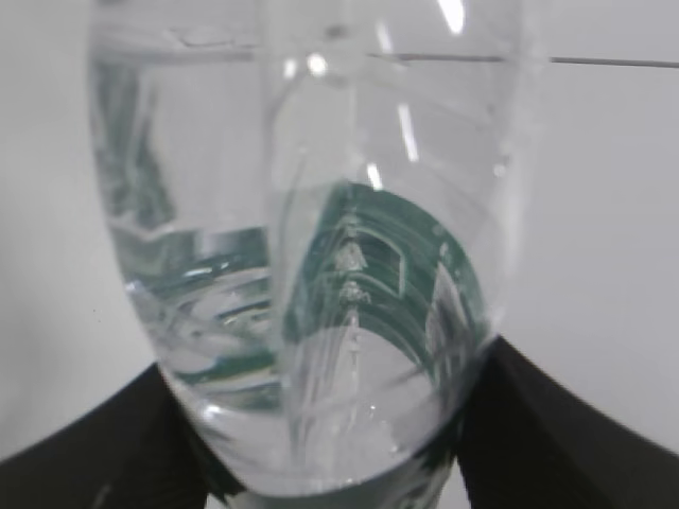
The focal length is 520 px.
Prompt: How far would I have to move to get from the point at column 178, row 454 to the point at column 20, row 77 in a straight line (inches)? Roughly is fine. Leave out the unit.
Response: 7

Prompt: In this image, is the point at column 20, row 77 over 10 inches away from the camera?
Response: no

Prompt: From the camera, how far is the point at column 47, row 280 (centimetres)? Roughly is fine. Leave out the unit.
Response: 22

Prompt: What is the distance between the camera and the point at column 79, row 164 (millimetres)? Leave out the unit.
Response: 243

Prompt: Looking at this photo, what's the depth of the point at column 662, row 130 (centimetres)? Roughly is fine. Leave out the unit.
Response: 28

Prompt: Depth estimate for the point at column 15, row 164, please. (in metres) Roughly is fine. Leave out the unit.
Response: 0.20

